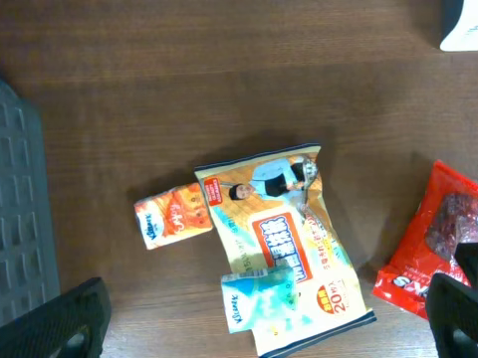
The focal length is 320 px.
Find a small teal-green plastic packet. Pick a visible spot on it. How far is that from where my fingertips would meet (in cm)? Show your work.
Where the fingertips would meet: at (267, 294), depth ≈ 9.5 cm
Small teal-green plastic packet: at (260, 291), depth ≈ 31.6 cm
Ahead = object depth − fingertip depth = 31.6 − 9.5 = 22.1 cm
Right of the fingertips ≈ -0.9 cm
Down from the fingertips ≈ 7.6 cm
Total distance = √(ahead² + right² + down²) = √(22.1² + (-0.9)² + 7.6²) = 23.4 cm
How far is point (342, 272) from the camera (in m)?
0.350
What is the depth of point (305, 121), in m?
0.370
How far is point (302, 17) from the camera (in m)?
0.368
